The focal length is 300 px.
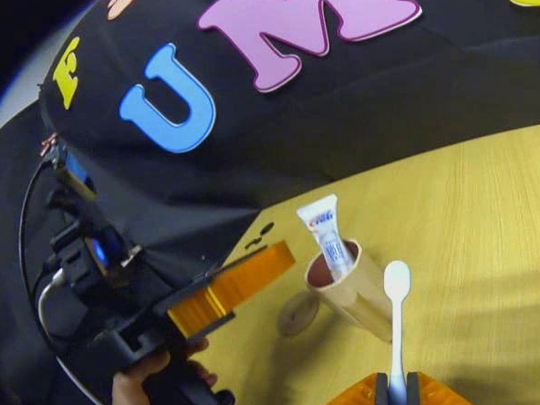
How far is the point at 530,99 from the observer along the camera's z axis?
35.5 centimetres

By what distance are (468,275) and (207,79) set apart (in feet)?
2.19

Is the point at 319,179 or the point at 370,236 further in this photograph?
the point at 319,179

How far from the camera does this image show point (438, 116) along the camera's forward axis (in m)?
0.49

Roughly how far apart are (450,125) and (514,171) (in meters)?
0.20

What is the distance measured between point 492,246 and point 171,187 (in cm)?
97.2

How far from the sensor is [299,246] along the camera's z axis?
2.049 ft

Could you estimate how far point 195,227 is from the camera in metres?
1.08

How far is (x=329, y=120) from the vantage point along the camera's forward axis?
60.5 cm

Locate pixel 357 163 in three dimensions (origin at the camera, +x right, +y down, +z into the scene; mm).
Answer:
(201, -107, 676)

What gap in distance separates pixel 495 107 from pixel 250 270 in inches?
20.90

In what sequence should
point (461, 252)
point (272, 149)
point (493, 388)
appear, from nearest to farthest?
point (493, 388) → point (461, 252) → point (272, 149)

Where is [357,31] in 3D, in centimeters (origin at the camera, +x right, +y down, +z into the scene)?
(10.7, -34.7, 42.5)

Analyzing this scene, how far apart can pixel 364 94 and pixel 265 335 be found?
0.53 m

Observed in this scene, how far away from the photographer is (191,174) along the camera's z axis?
0.91 m

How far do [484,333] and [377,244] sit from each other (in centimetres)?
25.3

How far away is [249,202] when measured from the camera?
0.96 m

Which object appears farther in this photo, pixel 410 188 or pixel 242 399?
pixel 410 188

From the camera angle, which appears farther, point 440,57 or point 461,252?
point 440,57

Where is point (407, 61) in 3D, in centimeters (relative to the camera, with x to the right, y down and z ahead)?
(20.6, -29.7, 43.0)

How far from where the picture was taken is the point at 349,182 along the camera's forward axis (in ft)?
2.40

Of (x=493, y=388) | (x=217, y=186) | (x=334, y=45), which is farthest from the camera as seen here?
(x=217, y=186)

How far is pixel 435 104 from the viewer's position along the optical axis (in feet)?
1.55
